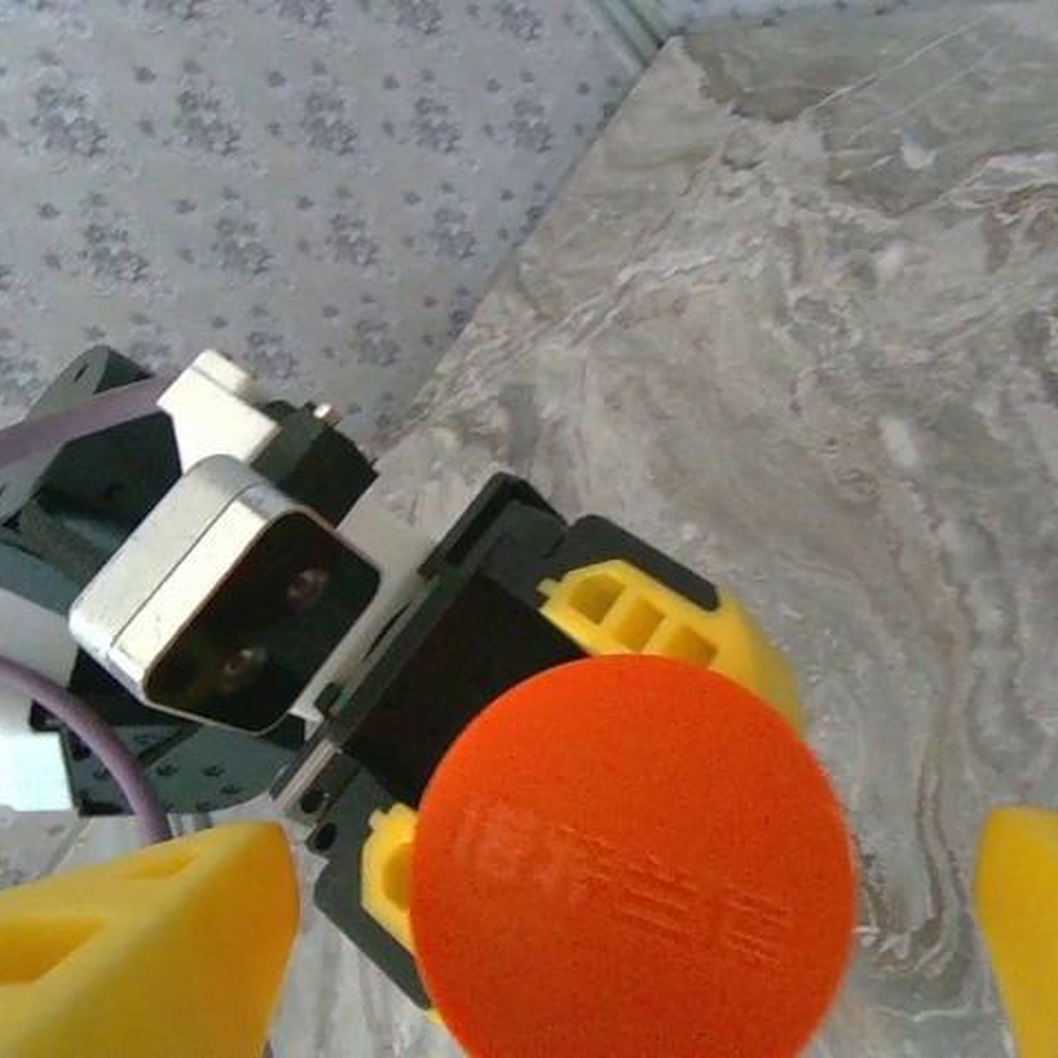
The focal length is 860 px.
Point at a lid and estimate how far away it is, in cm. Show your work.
Location: (631, 849)
Endpoints: (411, 856), (851, 856)
Apparent size = 851 - 411 = 440 px
Physical size ≈ 4.9 cm
Distance = focal length × physical size / apparent size = 860 × 4.9 / 440 = 9.6 cm
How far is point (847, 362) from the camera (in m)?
0.42
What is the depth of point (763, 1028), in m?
0.09
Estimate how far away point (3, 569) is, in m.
0.22
